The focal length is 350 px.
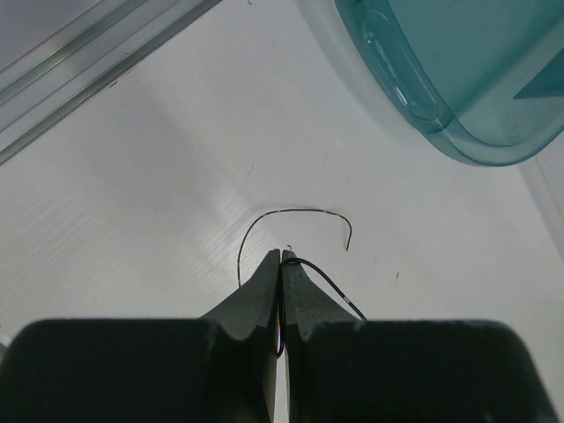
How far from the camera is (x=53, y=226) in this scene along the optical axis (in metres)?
0.266

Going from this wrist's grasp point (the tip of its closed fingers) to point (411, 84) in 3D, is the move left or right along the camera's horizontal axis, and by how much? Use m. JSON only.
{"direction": "right", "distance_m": 0.098}

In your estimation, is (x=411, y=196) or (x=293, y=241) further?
(x=411, y=196)

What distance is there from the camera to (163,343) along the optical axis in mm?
32

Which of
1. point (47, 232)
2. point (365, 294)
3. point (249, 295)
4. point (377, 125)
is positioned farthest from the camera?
point (365, 294)

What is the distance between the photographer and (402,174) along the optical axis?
0.333 m

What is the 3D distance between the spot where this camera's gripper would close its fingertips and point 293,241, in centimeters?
16.6

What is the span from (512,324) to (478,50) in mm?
316

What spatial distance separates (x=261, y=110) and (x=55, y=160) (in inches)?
6.41

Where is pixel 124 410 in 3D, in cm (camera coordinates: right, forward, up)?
(-1.2, 2.8, -1.6)

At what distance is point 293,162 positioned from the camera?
0.302 m

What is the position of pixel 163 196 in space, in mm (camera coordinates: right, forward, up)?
(-89, 281, 19)

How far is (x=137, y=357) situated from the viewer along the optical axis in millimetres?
31

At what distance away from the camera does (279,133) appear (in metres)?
0.296

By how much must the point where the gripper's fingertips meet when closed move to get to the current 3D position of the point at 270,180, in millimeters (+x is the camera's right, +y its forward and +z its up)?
(-1, 150, 52)

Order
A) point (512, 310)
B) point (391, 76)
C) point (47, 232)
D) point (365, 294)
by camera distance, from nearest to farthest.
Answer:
point (391, 76) < point (47, 232) < point (365, 294) < point (512, 310)

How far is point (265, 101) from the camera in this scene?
0.948 feet

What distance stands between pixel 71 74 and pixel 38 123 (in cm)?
4.5

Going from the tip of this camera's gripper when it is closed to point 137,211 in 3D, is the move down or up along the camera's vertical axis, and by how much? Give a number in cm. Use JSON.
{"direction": "up", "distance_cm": 2.4}

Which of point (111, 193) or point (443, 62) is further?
point (443, 62)

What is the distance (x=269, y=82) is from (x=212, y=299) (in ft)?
0.632

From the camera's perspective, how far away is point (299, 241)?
0.315 meters

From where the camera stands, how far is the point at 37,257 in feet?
0.878

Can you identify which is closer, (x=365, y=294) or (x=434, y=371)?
(x=434, y=371)

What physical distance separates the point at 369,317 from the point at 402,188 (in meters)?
0.135

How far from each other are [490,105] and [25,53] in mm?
402

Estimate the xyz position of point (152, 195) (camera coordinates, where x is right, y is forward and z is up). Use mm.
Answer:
(-97, 279, 20)
